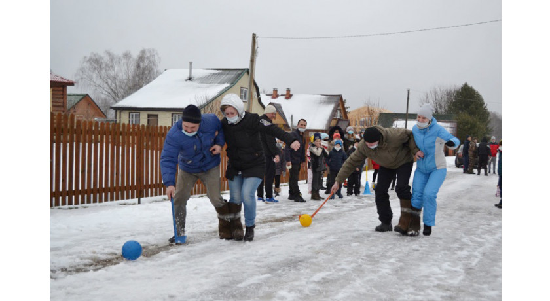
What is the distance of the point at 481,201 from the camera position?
403 inches

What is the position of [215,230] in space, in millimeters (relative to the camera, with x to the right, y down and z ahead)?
(-832, 1105, 6312)

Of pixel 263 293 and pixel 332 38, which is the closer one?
pixel 263 293

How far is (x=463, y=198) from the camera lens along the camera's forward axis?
10.8 metres

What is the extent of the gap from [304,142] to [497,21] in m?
6.30

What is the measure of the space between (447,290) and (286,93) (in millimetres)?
50038

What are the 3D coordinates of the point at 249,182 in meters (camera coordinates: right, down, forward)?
(-0.31, 0.39, 5.52)

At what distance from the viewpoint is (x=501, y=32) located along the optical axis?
13.2 ft

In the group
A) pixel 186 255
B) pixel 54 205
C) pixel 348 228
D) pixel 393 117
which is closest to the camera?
pixel 186 255

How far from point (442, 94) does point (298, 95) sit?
4065 centimetres

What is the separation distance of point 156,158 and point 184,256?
5.07 meters

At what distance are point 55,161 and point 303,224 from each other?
4.26 metres

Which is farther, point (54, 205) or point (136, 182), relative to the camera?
point (136, 182)

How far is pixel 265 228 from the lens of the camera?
21.2ft

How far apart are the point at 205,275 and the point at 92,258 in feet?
4.56

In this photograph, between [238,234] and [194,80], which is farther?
[194,80]

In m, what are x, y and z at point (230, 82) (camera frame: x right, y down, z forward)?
(-3.51, -5.35, 35.53)

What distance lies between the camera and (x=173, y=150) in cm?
524

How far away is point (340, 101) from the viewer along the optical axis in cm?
5391

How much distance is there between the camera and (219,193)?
18.3 ft

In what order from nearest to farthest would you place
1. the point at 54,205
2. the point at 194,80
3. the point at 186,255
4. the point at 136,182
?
1. the point at 186,255
2. the point at 54,205
3. the point at 136,182
4. the point at 194,80

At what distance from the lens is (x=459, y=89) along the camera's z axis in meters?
10.5
